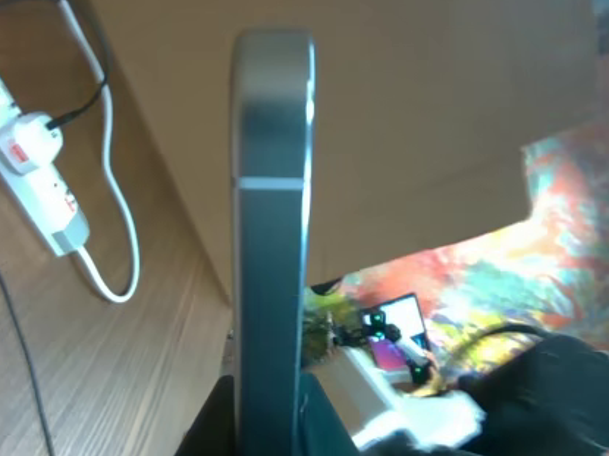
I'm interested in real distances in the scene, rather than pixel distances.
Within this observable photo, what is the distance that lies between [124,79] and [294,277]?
0.869 meters

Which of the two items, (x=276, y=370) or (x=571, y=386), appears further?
(x=571, y=386)

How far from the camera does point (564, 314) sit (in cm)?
286.3

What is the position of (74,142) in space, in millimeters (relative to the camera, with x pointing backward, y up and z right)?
(-602, 112, -303)

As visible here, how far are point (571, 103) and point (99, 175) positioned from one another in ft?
2.698

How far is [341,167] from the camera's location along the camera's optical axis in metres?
0.916

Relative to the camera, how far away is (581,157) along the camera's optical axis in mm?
2471

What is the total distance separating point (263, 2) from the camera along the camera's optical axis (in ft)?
2.579

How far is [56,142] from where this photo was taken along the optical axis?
0.461m

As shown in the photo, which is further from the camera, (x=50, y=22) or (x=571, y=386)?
(x=50, y=22)

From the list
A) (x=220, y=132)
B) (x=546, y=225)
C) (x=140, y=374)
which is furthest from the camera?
(x=546, y=225)

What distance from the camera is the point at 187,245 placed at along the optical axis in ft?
2.910

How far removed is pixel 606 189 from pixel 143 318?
261.3 centimetres

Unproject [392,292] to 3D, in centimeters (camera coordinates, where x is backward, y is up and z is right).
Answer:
(-270.0, -36.0, 48.5)

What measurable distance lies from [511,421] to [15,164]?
452mm

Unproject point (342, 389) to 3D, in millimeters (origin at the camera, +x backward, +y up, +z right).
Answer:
(-195, -66, 15)

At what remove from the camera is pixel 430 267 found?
2666 mm

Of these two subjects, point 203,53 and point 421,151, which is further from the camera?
point 421,151

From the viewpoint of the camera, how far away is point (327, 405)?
0.256ft

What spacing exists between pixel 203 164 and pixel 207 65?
7.24 inches

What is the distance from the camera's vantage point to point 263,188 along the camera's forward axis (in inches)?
2.07

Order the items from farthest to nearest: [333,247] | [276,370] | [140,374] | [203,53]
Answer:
[333,247], [203,53], [140,374], [276,370]

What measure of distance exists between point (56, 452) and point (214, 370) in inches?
17.04
